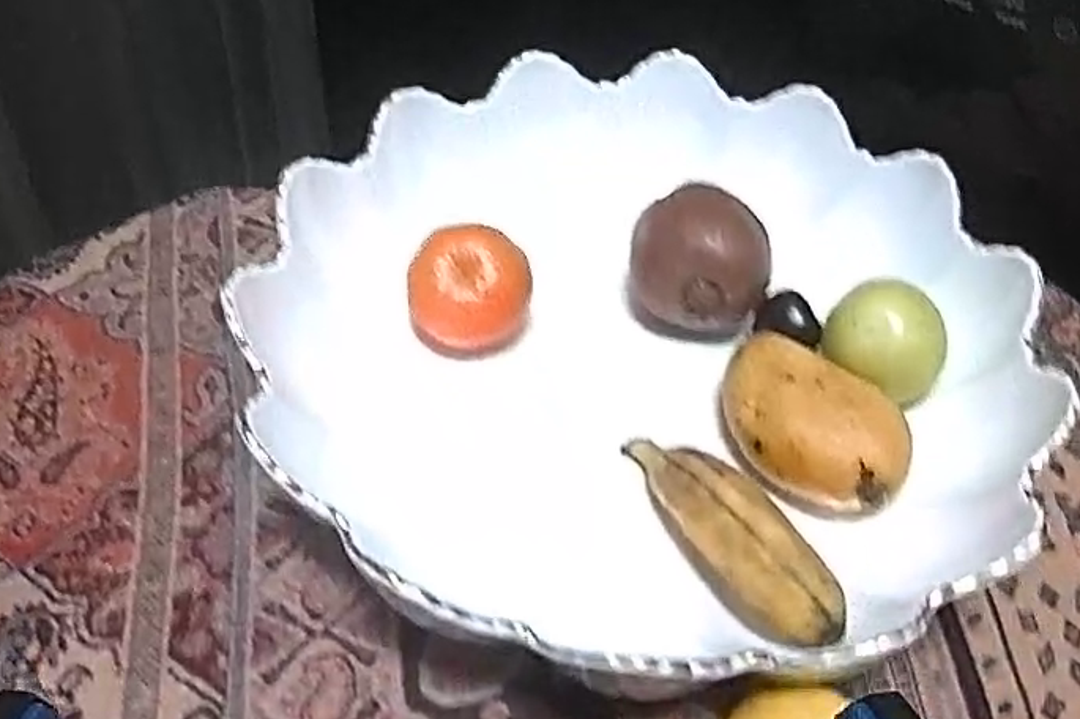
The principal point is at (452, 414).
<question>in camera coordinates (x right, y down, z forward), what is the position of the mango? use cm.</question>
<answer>12.2, -0.2, 30.3</answer>
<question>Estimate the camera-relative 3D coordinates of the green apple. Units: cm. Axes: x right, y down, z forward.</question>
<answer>15.6, -3.1, 31.7</answer>
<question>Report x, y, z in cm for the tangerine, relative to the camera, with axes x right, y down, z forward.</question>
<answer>0.8, -5.2, 35.1</answer>
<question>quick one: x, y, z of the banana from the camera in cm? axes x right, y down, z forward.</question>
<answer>9.0, 2.9, 28.0</answer>
